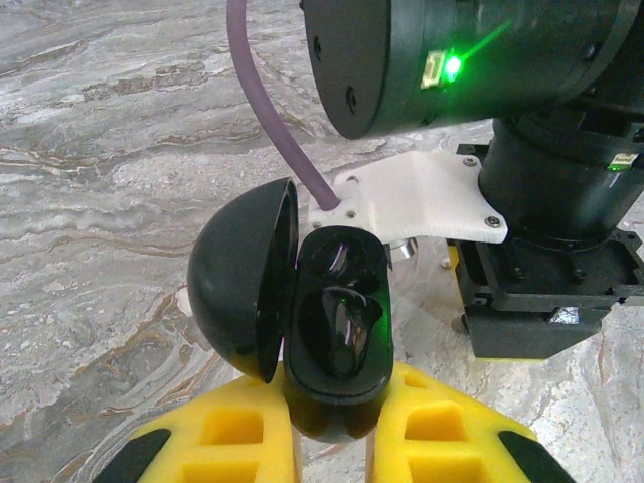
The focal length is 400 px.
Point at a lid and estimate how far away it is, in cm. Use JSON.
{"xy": [243, 259], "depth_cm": 7.0}
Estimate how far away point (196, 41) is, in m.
0.44
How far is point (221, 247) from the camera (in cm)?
7.2
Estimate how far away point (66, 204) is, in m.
0.26
